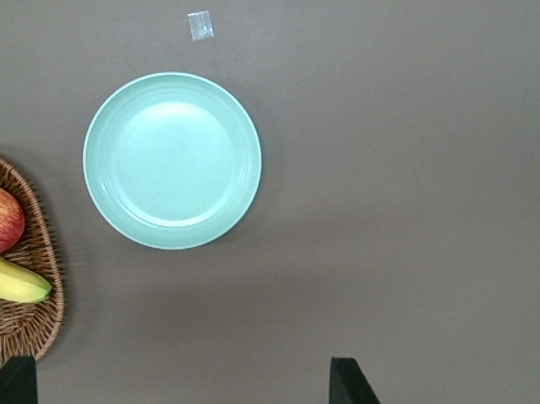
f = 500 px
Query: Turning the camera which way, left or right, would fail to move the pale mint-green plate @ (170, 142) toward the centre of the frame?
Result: right
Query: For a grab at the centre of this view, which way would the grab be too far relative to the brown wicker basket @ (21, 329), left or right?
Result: right
